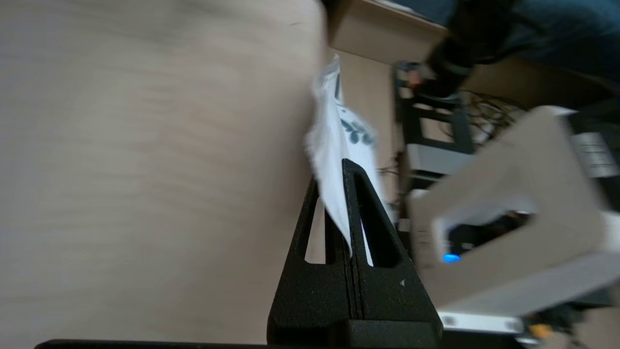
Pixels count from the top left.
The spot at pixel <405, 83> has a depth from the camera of 61.9 cm.
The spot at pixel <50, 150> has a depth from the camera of 19.9 cm.
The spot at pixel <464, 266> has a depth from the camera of 35.3 cm.
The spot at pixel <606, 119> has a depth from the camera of 25.9 cm.
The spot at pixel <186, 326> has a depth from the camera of 17.5 cm.
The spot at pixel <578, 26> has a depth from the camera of 136.4 cm.
